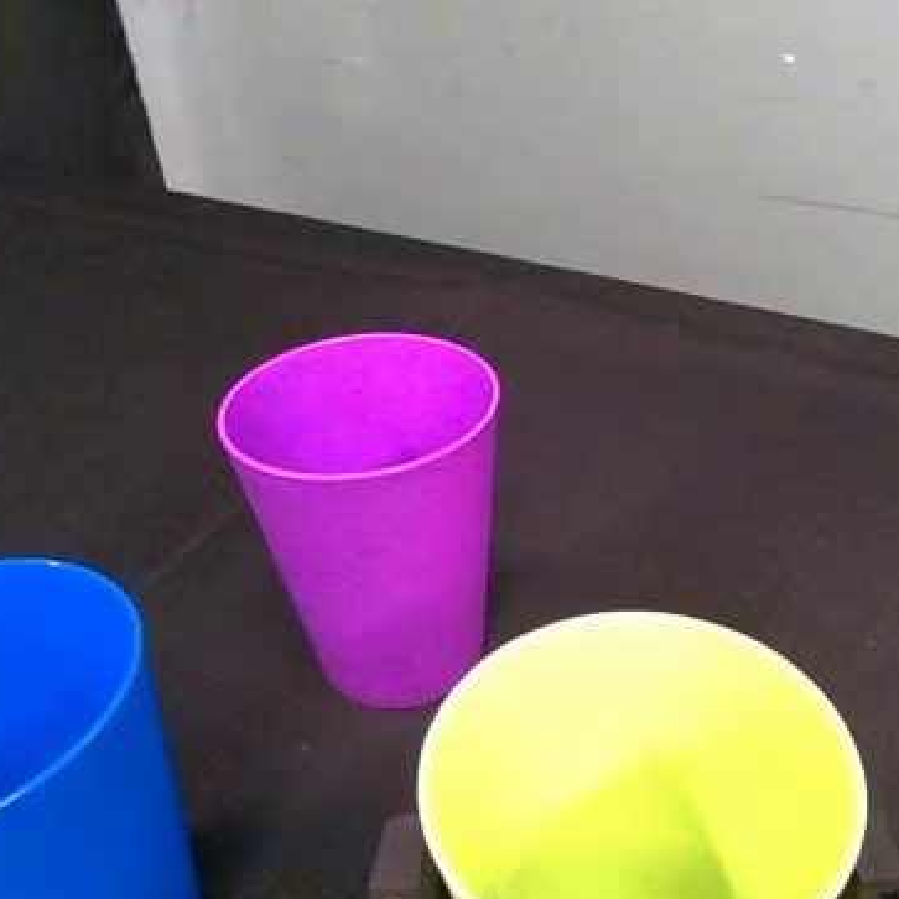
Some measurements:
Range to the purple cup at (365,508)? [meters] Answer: 0.204 meters
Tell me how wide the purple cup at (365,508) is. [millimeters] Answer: 54 millimeters
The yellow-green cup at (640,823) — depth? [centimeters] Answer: 17.9 centimeters
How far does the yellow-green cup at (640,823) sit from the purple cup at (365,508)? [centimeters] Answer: 8.4 centimeters
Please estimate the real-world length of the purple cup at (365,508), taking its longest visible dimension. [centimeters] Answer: 9.4 centimeters
